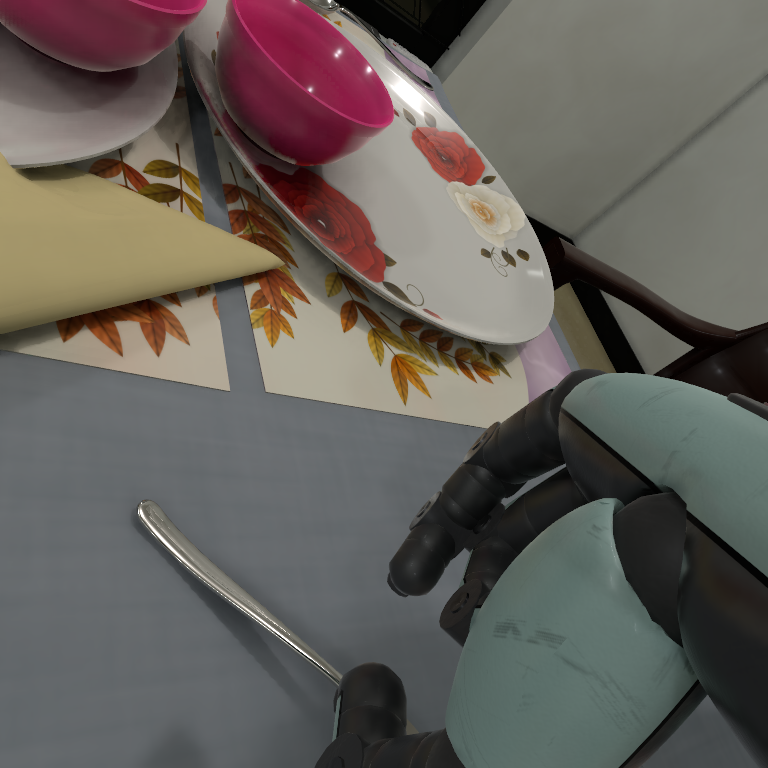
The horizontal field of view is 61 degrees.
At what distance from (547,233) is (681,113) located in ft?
2.204

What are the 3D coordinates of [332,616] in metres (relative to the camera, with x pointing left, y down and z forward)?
(0.018, 0.083, 0.232)

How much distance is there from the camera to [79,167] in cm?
27.4

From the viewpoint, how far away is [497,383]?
0.402m

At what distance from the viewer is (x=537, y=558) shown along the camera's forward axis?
0.079m

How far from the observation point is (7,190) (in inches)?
8.19

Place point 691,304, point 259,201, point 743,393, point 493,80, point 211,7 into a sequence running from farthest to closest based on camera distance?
point 691,304, point 493,80, point 743,393, point 211,7, point 259,201

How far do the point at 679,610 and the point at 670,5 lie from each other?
2514mm

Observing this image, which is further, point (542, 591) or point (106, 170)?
point (106, 170)

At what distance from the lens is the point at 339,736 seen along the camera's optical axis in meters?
0.110

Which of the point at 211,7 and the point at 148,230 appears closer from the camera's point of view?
the point at 148,230

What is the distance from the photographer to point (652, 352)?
8.459ft

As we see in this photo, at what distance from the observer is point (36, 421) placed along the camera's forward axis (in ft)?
0.665

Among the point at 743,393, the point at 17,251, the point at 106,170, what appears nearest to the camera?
the point at 17,251

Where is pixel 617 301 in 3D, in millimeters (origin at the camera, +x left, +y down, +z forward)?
(-978, -345, 2731)

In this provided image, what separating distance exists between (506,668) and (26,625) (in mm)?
146

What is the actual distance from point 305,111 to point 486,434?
229 mm

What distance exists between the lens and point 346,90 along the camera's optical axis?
0.396m

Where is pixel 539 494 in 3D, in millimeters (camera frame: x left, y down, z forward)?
(-33, 23, 138)

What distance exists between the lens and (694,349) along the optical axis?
119.5 cm

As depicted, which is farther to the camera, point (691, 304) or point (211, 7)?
point (691, 304)

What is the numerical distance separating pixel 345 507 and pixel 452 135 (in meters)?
0.402

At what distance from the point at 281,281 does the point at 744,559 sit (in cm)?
28.0
